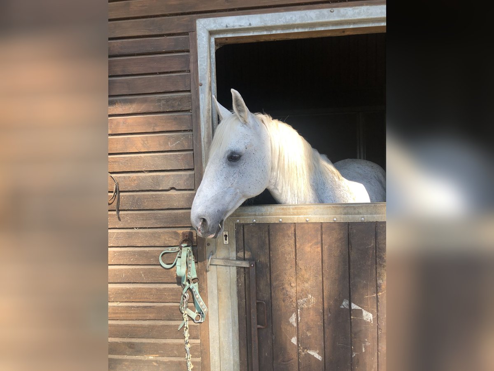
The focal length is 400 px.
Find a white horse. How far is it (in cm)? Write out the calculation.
Pixel: (273, 169)
Endpoints: (207, 166), (385, 175)
Size in pixels = sqrt((385 - 207)**2 + (175 - 166)**2) = 178 px
Physical size ~ 90.0 cm
Distance from the camera = focal length * physical size / size in pixels = 400 * 90.0 / 178 = 202.2 cm
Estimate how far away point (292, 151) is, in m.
2.10
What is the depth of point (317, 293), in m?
2.06
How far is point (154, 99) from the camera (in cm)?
222.1
